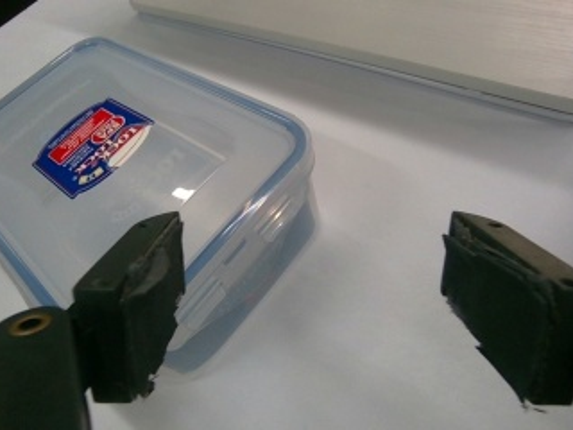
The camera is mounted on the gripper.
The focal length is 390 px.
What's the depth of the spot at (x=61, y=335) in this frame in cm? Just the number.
6.1
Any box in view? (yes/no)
Yes
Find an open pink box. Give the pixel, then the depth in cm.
Not in frame
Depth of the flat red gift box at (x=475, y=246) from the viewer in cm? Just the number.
Not found
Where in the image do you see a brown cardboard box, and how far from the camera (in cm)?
Not found
